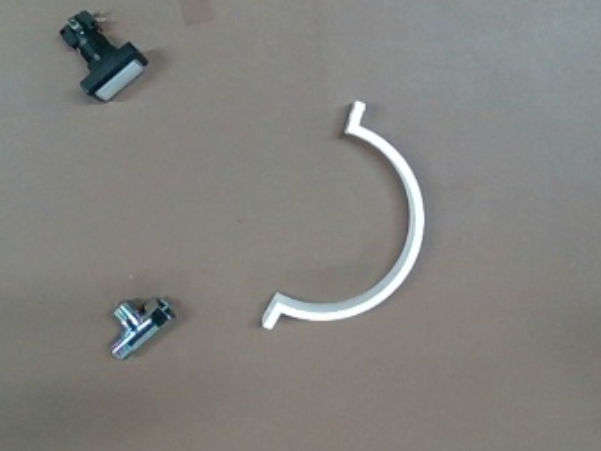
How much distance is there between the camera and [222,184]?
55.8 cm

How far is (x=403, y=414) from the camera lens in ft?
1.931

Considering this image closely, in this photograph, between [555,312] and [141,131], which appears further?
[555,312]

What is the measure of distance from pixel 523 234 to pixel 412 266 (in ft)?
0.311

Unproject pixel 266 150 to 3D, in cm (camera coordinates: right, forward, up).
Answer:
(-2.8, 55.7, 6.0)

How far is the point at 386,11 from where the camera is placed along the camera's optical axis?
550 millimetres

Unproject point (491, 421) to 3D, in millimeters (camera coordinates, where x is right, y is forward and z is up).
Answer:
(164, 594, -169)

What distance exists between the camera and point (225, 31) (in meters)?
0.545

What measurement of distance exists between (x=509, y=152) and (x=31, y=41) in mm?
391

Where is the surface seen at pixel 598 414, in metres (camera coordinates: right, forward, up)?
(0.257, 0.598, -0.164)

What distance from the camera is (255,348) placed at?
0.575 meters

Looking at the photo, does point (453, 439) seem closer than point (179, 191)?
No

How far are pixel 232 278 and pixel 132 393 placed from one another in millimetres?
130

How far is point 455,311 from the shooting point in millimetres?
580

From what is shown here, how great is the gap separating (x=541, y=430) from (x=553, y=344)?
0.077 meters

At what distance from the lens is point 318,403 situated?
1.914 feet

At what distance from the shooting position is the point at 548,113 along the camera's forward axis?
0.566 m

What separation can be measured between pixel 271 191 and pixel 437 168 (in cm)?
13.6

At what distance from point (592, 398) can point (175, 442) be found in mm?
360

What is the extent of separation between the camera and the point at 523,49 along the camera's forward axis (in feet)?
1.834
